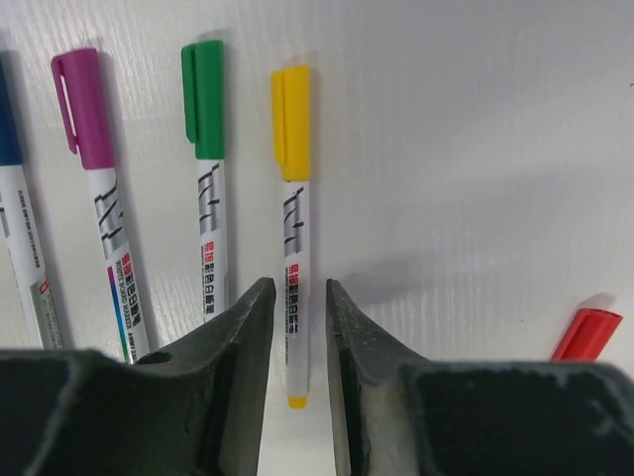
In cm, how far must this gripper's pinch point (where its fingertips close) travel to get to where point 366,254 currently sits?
2.6

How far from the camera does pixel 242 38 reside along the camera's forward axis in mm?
139

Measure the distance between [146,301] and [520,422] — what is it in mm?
160

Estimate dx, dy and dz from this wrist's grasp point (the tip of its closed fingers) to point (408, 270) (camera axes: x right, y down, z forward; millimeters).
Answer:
(38, -6, 14)

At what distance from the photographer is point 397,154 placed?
0.495ft

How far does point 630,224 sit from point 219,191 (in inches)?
6.66

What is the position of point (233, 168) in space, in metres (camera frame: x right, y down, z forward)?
(-0.032, -0.028, 0.151)

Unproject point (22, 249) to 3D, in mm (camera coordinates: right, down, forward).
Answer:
(-115, 3, 150)

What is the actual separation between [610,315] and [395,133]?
0.395 ft

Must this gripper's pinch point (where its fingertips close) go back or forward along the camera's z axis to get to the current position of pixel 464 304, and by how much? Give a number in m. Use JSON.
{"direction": "forward", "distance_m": 0.019}

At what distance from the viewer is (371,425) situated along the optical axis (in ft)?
0.173

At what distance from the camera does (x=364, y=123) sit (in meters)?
0.148

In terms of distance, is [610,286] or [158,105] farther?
[610,286]

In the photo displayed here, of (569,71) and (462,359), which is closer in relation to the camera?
(569,71)

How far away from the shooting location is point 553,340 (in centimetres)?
17.3

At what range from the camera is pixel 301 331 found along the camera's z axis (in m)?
0.164

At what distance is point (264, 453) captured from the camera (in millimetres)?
185

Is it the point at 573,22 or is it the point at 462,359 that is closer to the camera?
the point at 573,22

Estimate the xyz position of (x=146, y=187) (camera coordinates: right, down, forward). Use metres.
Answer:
(-0.067, -0.021, 0.152)

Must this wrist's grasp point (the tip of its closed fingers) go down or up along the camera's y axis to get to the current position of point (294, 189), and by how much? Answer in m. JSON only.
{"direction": "up", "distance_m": 0.038}

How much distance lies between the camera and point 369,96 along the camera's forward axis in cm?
14.5

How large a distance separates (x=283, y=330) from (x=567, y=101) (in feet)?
0.478

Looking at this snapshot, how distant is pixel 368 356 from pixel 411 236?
0.298ft

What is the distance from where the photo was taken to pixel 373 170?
0.152 meters

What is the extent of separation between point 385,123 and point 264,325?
8.7 centimetres
